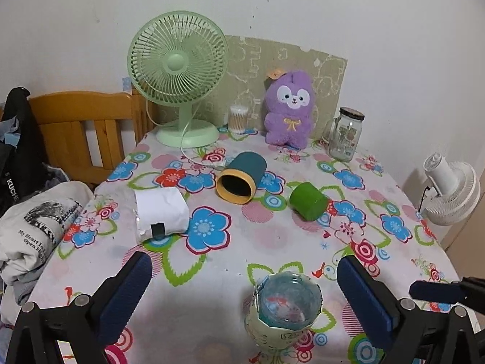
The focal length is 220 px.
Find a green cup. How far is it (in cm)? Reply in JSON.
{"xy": [306, 199], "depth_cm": 34.8}
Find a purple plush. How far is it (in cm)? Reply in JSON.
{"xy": [290, 99], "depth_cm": 55.2}
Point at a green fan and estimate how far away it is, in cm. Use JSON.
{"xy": [179, 53], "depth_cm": 36.7}
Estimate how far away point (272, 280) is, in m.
0.190
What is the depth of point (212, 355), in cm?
18.0
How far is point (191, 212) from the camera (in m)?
0.353
